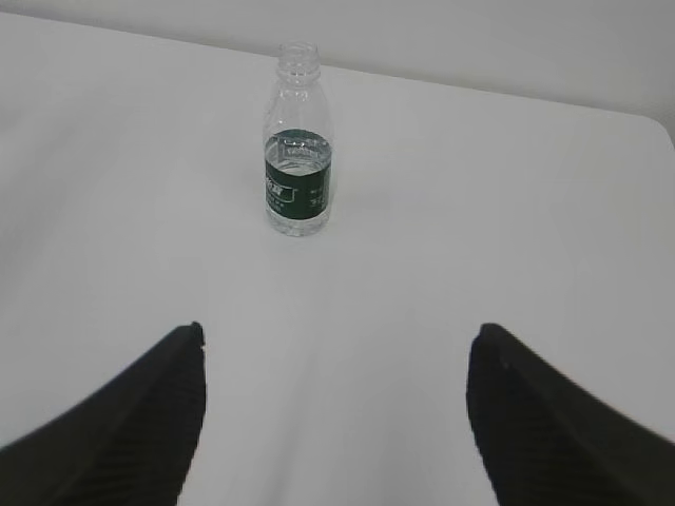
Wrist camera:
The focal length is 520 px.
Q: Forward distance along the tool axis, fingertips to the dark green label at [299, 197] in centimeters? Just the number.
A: 31.4
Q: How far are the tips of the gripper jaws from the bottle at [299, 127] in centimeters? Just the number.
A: 30.8
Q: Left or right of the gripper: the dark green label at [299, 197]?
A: left
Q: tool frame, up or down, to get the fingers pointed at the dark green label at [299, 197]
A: down
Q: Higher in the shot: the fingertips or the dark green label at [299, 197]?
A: the dark green label at [299, 197]
